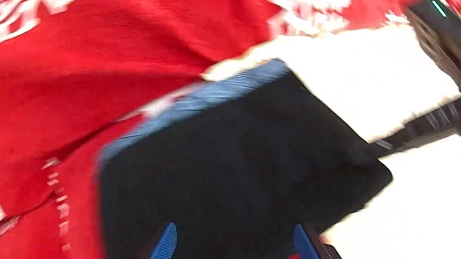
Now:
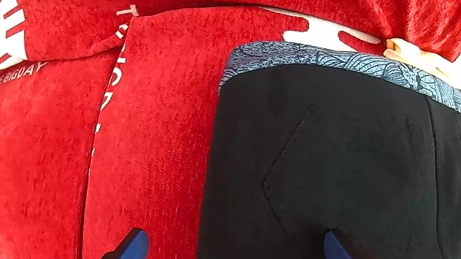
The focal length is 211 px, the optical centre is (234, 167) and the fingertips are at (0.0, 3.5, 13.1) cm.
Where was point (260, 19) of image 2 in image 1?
[118, 131]
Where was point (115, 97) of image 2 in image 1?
[67, 224]
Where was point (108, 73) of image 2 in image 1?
[56, 211]
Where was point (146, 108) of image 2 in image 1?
[85, 221]
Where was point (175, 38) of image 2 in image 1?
[82, 171]
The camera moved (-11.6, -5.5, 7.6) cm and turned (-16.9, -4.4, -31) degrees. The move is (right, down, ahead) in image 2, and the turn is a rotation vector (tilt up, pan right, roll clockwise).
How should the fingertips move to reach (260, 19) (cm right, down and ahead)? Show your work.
In image 1: (118, 131)
Lens distortion: too large to triangulate
Depth by eye ~ 19.6 cm
Right of the camera ~ 2.9 cm
Down from the camera ~ -16.8 cm
Offset = (right, down, depth) - fingertips = (2.9, -16.8, 19.6) - (0.0, 3.5, 13.1) = (2.9, -20.3, 6.5) cm
Between the fingers? no
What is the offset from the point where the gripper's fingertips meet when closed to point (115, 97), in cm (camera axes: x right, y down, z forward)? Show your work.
In image 1: (67, 224)
Lens distortion: too large to triangulate
Depth by eye ~ 20.9 cm
Right of the camera ~ -14.0 cm
Down from the camera ~ -8.2 cm
Offset = (right, down, depth) - fingertips = (-14.0, -8.2, 20.9) - (0.0, 3.5, 13.1) = (-14.0, -11.7, 7.8) cm
Between the fingers? no
